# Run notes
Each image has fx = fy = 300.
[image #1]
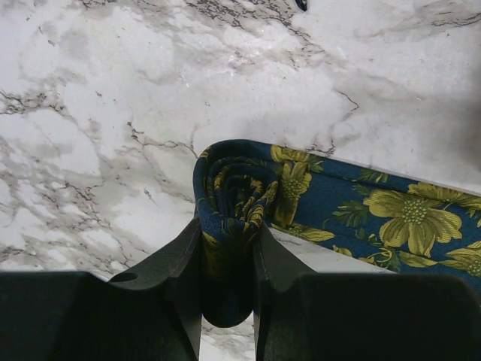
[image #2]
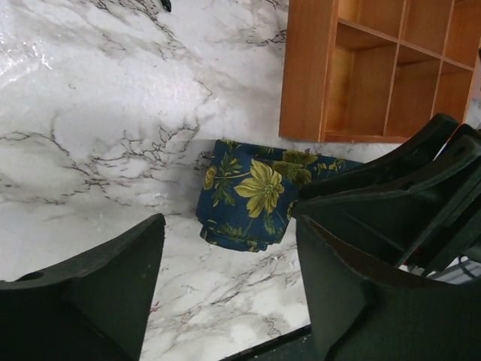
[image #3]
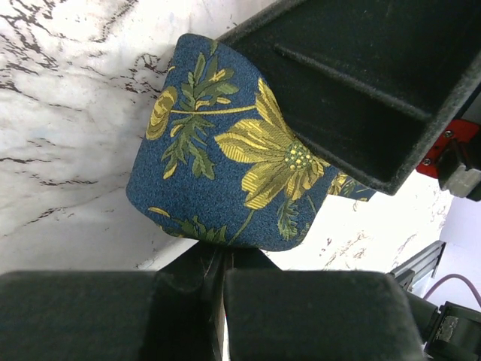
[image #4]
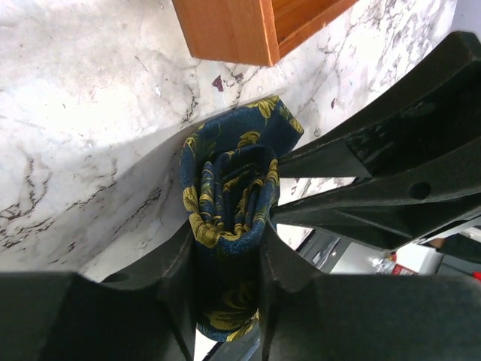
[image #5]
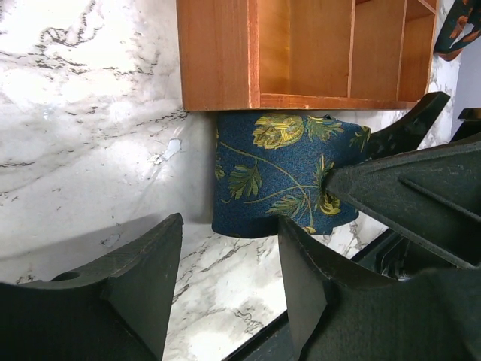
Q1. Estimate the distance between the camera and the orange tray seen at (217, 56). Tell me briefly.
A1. About 0.125 m from the camera.

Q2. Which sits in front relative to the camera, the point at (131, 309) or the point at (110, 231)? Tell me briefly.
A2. The point at (131, 309) is closer to the camera.

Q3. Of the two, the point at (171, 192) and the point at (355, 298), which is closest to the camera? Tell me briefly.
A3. The point at (355, 298), I think.

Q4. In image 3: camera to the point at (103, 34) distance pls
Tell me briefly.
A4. 0.098 m or so.

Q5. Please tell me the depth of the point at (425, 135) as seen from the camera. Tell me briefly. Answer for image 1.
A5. It's about 0.159 m away.

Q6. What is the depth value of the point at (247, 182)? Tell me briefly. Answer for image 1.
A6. Around 0.179 m.

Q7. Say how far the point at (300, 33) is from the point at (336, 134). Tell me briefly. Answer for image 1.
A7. 0.061 m

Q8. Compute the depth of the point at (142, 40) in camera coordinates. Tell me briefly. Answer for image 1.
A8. 0.197 m, roughly.

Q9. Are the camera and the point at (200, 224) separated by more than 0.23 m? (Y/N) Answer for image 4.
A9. N

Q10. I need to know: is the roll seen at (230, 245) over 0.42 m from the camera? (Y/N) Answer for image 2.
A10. N

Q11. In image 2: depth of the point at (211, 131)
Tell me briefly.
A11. Around 0.231 m.

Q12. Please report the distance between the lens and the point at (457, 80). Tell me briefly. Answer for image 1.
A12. Close to 0.148 m.

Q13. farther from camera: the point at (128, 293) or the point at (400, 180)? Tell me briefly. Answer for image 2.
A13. The point at (400, 180) lies farther out.

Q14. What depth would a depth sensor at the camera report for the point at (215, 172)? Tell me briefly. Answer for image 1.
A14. Maybe 0.167 m.

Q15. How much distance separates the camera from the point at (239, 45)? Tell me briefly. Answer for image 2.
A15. Its depth is about 0.228 m.

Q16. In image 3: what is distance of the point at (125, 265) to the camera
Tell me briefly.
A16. Somewhere near 0.129 m.

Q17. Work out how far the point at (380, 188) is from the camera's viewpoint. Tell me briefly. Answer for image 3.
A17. Looks like 0.084 m.

